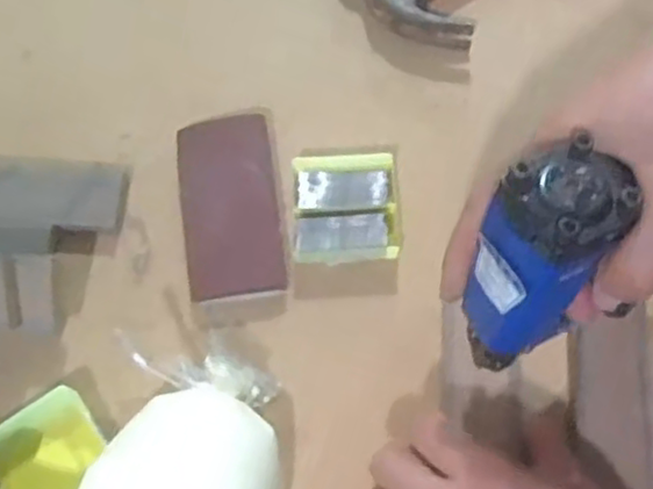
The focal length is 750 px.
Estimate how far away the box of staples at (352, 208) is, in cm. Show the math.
Edge pixels: (344, 153), (344, 265)
Real span ≈ 6.7 cm
Apparent span = 265 - 153 = 112 px
Distance = focal length × real span / apparent span = 750 × 6.7 / 112 = 44.9 cm
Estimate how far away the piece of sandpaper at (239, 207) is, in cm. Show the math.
Edge pixels: (222, 116), (243, 298)
Real span ≈ 10.9 cm
Apparent span = √((243 - 222)² + (298 - 116)²) = 183 px
Distance = focal length × real span / apparent span = 750 × 10.9 / 183 = 44.7 cm
